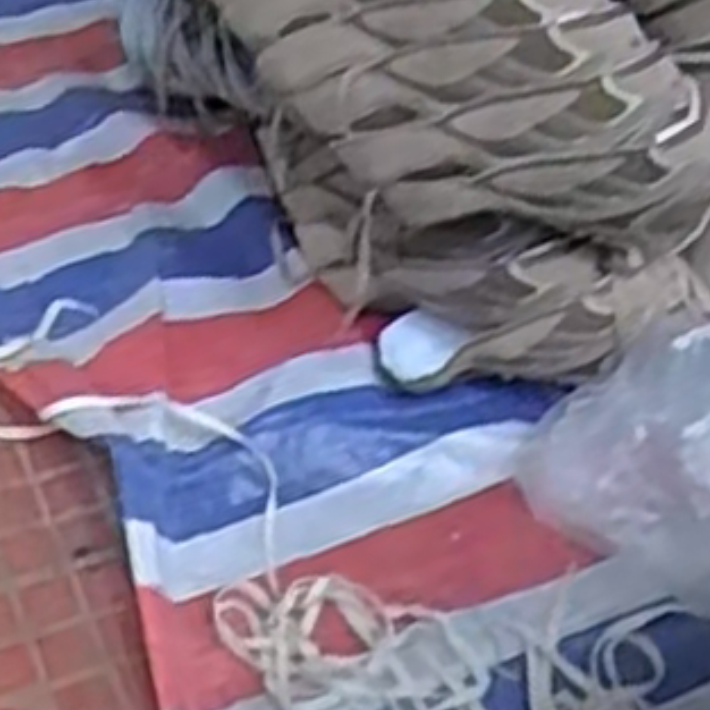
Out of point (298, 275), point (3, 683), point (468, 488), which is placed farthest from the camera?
point (298, 275)

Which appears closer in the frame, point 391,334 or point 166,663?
point 166,663

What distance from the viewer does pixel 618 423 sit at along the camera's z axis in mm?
965

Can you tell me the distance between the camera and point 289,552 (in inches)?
40.04

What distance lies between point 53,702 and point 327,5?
0.47 m

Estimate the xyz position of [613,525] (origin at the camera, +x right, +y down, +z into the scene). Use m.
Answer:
(0.153, 0.100, 0.905)

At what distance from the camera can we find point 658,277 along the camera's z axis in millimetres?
1029

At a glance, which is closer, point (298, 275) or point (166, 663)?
point (166, 663)

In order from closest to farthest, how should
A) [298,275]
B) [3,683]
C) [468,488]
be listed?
[3,683]
[468,488]
[298,275]

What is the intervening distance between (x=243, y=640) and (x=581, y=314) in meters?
0.32

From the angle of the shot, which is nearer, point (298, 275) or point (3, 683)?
point (3, 683)

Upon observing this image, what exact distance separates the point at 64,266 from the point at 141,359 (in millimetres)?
139

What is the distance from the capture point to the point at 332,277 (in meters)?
1.14

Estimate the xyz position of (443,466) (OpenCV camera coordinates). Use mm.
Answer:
(61, 76, 1044)

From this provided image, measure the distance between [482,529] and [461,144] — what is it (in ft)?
0.87

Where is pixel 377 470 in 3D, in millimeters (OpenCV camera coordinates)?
(15, 80, 1046)

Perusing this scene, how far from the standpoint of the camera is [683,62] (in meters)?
1.02

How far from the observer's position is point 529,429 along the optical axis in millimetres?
1050

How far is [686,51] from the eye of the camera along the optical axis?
1020 millimetres

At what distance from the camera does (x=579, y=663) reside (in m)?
0.95

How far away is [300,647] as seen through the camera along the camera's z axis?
936 millimetres

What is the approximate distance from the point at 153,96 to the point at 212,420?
409mm

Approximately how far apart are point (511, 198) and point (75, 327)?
14.37 inches
